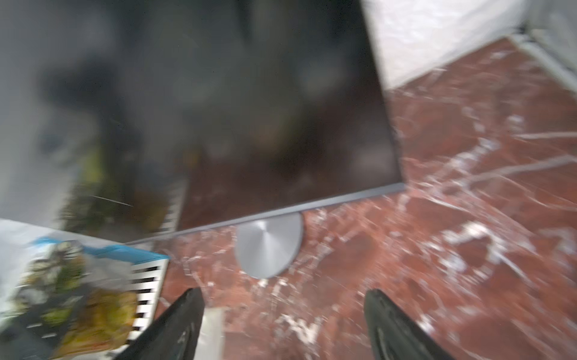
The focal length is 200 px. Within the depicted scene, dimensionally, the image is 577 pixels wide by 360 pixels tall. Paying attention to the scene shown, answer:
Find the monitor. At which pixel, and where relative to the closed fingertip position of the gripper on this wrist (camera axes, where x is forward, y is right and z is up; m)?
[219, 109], offset (0.049, -0.045, 0.098)

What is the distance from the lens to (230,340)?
1.421 ft

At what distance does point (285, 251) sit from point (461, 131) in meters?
0.392

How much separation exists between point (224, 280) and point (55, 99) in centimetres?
47.3

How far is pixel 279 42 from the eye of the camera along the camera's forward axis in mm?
108

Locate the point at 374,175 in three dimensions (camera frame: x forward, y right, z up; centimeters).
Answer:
(20.6, 9.4, 0.5)

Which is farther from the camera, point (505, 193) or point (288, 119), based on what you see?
point (505, 193)

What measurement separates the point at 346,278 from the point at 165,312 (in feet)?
1.135

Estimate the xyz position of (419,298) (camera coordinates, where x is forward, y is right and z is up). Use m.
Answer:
(0.296, 0.203, -0.159)

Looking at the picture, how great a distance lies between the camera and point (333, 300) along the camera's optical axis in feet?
1.173

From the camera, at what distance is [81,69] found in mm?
120

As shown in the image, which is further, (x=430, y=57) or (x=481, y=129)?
(x=430, y=57)

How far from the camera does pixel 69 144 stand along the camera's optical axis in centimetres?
17.4

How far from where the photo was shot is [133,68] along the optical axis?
4.69 inches

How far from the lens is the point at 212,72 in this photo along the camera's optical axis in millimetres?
121

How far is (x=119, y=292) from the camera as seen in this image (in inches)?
25.17

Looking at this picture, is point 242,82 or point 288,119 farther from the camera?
point 288,119

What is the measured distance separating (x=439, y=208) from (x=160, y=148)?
0.399m
